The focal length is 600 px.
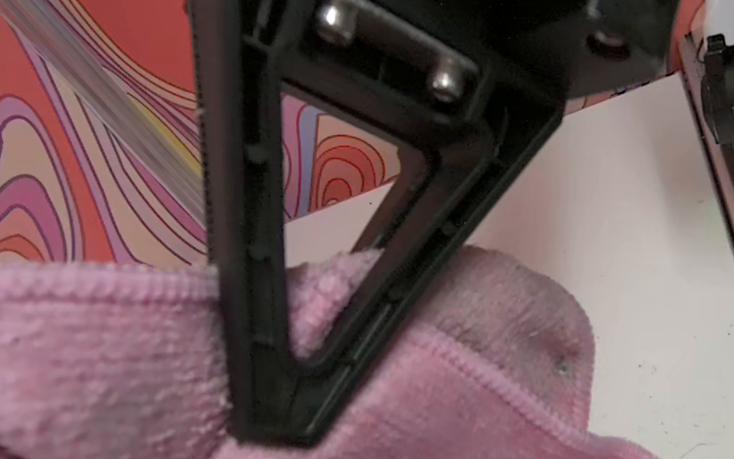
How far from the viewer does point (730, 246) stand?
436 mm

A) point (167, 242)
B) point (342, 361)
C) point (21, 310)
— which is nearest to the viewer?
point (21, 310)

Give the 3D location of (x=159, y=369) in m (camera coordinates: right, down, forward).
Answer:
(-0.032, 0.021, 0.104)

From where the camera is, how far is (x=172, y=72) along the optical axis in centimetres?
89.6

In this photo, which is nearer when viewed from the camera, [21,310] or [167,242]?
[21,310]

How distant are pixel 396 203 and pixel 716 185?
47.1 cm

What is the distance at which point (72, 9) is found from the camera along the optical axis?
87.4cm

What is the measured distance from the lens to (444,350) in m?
0.125

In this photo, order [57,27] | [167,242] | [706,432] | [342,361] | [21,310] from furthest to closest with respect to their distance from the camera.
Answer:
[167,242]
[57,27]
[706,432]
[342,361]
[21,310]

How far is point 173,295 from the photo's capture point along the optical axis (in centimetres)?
10.5

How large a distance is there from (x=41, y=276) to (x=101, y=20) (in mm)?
861

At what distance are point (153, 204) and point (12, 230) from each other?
0.193 m

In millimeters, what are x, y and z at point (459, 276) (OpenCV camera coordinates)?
(21, 10, 132)

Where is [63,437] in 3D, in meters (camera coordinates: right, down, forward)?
(-0.042, 0.029, 0.096)

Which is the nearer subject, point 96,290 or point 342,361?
point 96,290

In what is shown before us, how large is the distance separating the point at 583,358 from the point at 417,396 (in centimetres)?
5.0

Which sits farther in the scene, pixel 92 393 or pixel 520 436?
pixel 520 436

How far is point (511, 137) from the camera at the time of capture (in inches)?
4.70

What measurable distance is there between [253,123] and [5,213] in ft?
2.587

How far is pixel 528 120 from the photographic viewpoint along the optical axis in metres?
0.119

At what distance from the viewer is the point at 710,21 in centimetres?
37.1

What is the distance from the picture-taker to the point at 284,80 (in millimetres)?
114

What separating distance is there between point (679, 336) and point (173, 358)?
1.334 feet
